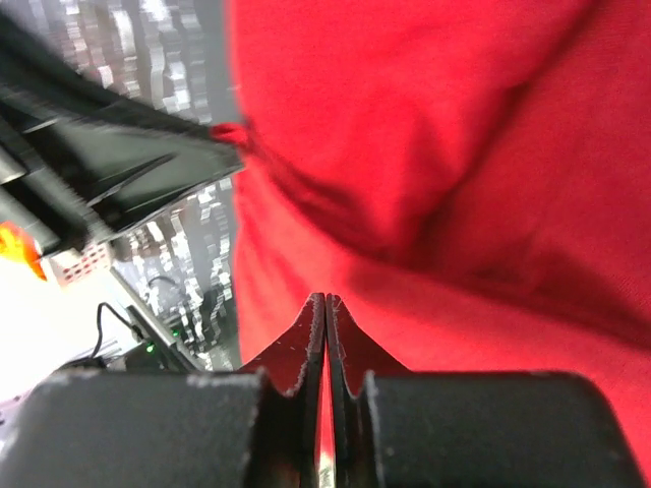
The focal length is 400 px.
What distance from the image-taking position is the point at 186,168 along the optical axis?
7.73 inches

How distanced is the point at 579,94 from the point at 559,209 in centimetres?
3.2

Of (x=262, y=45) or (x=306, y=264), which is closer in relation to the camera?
(x=262, y=45)

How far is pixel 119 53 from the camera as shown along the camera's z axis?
29.4cm

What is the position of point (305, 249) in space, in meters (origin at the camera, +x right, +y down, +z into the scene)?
(-0.010, 0.001, 0.172)

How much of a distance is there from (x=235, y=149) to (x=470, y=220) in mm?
121

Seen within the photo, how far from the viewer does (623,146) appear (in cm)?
9.8

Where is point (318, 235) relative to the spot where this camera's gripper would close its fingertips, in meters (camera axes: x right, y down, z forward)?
(-0.003, -0.025, 0.011)

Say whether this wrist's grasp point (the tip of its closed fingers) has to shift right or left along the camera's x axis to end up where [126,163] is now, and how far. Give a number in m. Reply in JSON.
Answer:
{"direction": "left", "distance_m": 0.093}

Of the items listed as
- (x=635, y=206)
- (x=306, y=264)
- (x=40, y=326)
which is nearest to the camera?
(x=635, y=206)

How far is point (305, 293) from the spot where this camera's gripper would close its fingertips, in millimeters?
48

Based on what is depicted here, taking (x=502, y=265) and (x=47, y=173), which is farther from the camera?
(x=47, y=173)

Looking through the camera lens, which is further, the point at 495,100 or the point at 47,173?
the point at 47,173

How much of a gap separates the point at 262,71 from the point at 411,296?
10.6 centimetres

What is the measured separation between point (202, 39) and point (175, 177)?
0.08 m

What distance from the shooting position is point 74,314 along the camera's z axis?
794mm

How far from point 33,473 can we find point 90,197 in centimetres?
18.6

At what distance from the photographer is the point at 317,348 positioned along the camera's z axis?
0.09 metres

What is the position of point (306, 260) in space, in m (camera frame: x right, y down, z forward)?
(-0.010, 0.005, 0.175)

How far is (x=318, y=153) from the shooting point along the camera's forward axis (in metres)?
0.15

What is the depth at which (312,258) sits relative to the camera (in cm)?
17.0

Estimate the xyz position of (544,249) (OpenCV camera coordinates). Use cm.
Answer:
(6.6, 0.0, 12.2)

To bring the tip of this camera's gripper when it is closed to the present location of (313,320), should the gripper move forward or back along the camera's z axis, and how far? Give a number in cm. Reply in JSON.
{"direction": "back", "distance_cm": 3.7}

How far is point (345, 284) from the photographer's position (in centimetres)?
15.7

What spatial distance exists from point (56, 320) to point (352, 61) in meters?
0.86

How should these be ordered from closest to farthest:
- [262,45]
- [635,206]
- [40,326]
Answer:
1. [635,206]
2. [262,45]
3. [40,326]

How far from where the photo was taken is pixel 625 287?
0.357 ft
